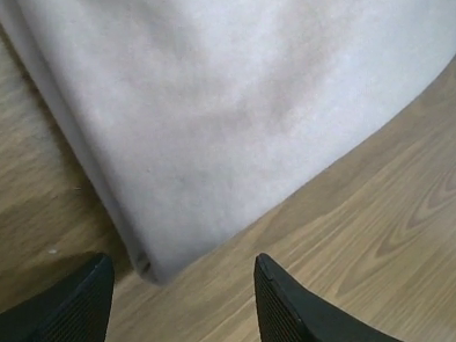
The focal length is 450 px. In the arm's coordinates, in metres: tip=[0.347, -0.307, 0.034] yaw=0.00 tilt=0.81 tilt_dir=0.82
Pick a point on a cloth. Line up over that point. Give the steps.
Cloth: at (208, 60)
Spot straight below the gripper: (180, 263)
Gap right in the image ≈ 0.006 m
Gap up in the image ≈ 0.063 m
Image right, in the arm's axes = (cos(yaw), sin(yaw)) = (cos(0.00), sin(0.00)) = (1.000, 0.000)
Image up, in the arm's axes = (-sin(yaw), cos(yaw)) = (0.000, 1.000)
Move = gap right × image right + gap up × image up = 0.006 × (1.000, 0.000) + 0.063 × (0.000, 1.000) = (0.006, 0.063) m
Goal = tip + move = (0.347, -0.307) + (0.006, 0.063) = (0.353, -0.244) m
Length of the move = √(0.006² + 0.063²) = 0.063 m
Already lined up (within 0.02 m)? 0.063 ≥ 0.02, so no
